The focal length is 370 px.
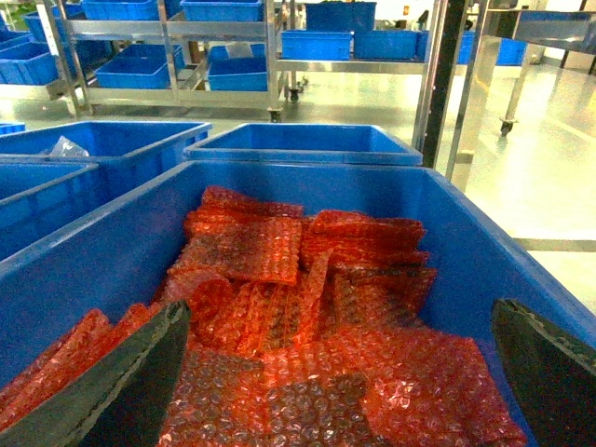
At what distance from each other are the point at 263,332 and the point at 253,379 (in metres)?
0.062

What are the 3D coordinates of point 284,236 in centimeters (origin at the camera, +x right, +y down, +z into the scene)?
(-2.3, 0.5, 43.4)

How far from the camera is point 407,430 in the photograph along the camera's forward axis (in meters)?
0.208

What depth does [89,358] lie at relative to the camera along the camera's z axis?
24.3 centimetres

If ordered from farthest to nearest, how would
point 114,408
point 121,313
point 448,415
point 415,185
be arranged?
point 415,185
point 121,313
point 448,415
point 114,408

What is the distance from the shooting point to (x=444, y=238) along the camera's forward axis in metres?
0.395

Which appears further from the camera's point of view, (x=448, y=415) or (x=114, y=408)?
(x=448, y=415)

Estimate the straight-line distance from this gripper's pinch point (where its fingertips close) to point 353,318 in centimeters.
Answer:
26.4

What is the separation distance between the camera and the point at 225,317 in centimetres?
31.6

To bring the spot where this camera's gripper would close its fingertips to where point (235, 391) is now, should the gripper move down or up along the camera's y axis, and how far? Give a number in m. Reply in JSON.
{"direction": "down", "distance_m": 0.080}

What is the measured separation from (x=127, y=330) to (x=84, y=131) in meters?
0.882

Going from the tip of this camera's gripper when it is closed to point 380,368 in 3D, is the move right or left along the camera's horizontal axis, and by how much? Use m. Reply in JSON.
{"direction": "right", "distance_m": 0.041}

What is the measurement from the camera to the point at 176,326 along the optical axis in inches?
3.57

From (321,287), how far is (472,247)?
0.455ft

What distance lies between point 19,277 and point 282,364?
178 millimetres

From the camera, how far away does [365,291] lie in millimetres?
407

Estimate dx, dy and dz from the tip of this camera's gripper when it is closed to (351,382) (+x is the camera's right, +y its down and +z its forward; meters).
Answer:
(0.022, 0.074, 0.139)

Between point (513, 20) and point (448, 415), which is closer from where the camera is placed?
point (448, 415)

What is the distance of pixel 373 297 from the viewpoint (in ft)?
1.324

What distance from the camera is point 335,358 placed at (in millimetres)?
259

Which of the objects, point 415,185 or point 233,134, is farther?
point 233,134

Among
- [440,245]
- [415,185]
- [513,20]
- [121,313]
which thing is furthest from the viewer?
[513,20]

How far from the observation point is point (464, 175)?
78.3 centimetres

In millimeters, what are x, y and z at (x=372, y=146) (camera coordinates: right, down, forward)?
(169, -211, 930)

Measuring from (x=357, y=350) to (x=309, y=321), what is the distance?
0.060m

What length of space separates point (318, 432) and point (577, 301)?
0.166 metres

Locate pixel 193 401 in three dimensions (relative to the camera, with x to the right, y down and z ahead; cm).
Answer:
(-6.6, 10.2, 22.3)
